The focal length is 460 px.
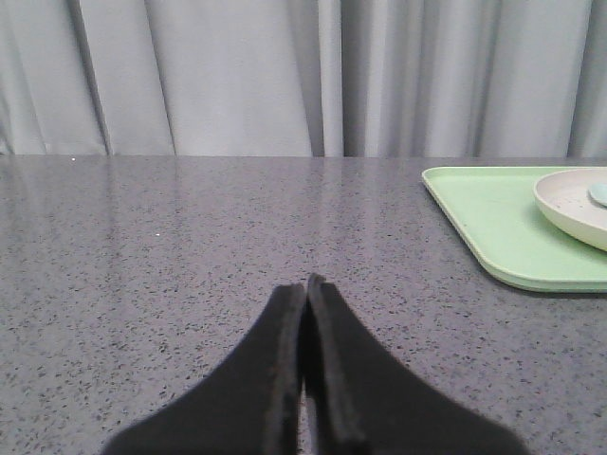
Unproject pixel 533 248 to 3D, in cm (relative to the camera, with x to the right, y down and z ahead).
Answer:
(17.9, 3.3, 36.5)

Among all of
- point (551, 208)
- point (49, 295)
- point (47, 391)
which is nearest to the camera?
point (47, 391)

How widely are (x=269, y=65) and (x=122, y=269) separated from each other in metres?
0.367

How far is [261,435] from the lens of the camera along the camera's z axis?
0.058m

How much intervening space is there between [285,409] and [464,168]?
20.17 inches

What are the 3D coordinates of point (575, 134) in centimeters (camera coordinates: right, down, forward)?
(37.7, -10.1, 65.3)

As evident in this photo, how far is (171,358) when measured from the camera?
0.250 m

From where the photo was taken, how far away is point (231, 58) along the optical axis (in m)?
0.614

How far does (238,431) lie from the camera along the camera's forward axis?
59 mm

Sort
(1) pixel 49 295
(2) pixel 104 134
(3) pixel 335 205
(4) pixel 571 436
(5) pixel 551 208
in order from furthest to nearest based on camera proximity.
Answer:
1. (2) pixel 104 134
2. (3) pixel 335 205
3. (5) pixel 551 208
4. (1) pixel 49 295
5. (4) pixel 571 436

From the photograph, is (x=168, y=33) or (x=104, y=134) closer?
(x=168, y=33)

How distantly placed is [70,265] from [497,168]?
451mm

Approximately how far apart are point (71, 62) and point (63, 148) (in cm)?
12.2

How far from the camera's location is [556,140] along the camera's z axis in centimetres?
64.5

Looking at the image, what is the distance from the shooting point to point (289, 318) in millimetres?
98

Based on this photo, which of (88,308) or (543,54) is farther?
(543,54)

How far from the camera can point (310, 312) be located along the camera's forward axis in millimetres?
109

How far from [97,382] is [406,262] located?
22.0 cm

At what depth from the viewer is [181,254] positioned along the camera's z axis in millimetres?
368

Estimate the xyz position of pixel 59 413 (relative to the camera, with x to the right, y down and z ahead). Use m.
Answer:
(-0.112, 0.095, 0.215)

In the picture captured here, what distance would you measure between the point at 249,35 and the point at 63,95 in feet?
0.876

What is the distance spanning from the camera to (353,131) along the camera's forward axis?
2.182ft
